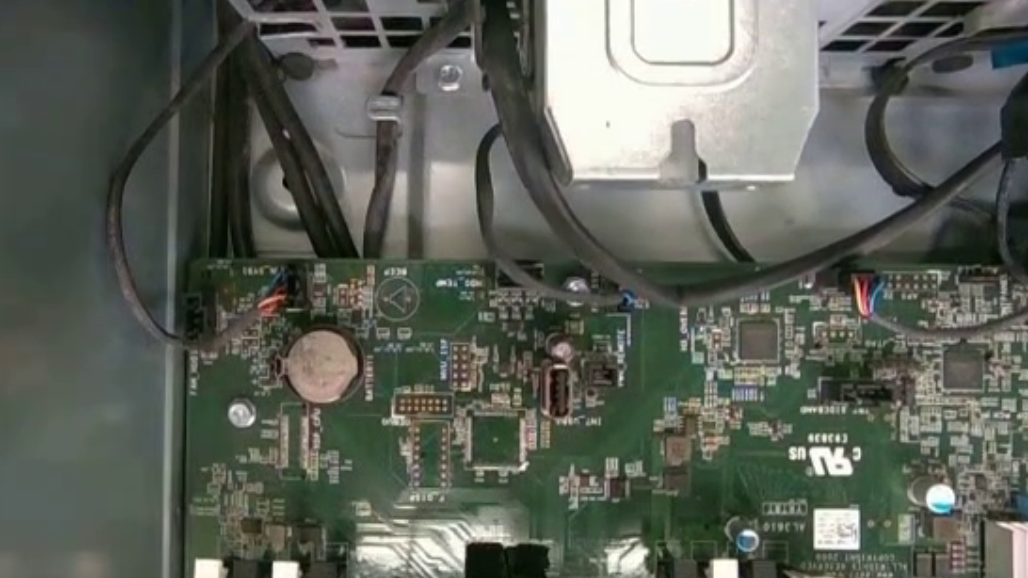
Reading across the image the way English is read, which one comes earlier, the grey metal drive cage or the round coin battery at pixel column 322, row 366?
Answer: The round coin battery
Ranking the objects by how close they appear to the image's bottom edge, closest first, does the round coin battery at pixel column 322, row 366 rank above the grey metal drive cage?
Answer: Yes
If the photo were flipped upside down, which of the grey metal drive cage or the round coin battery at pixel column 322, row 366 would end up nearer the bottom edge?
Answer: The grey metal drive cage
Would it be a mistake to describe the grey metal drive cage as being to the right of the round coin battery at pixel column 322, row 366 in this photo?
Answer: No
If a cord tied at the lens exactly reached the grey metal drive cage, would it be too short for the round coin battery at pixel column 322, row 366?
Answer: Yes
